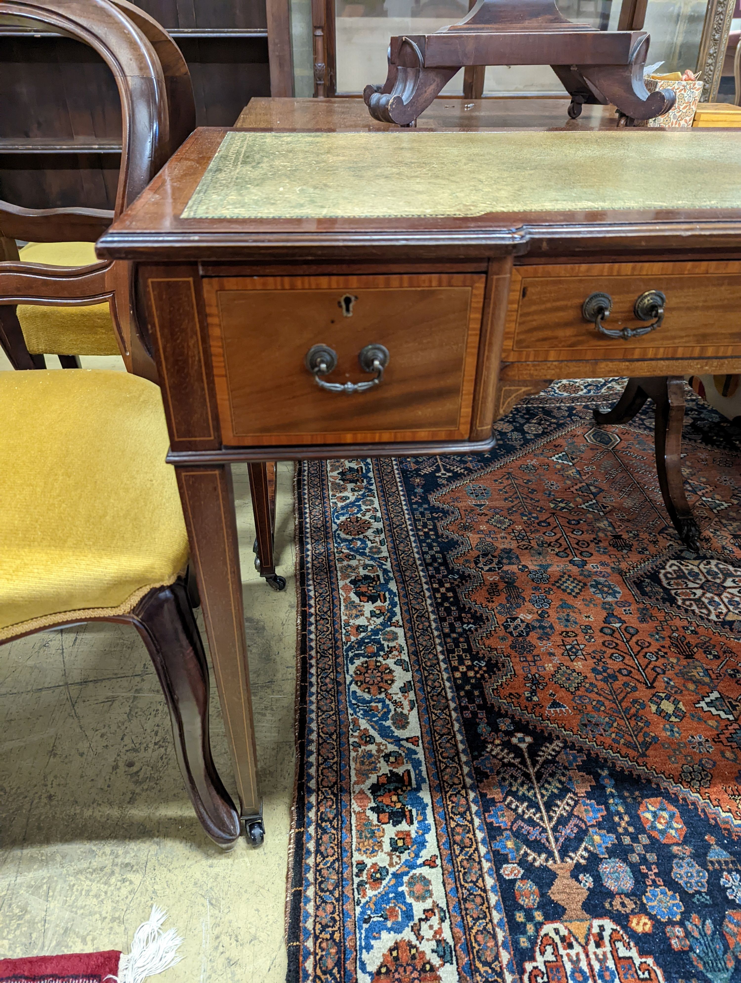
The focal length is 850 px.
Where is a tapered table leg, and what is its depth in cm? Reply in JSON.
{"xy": [222, 617], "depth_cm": 113.9}
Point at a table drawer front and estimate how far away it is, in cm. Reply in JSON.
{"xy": [345, 328], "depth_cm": 97.5}
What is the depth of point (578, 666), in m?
1.601
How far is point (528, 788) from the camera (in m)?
1.400
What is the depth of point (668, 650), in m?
1.644
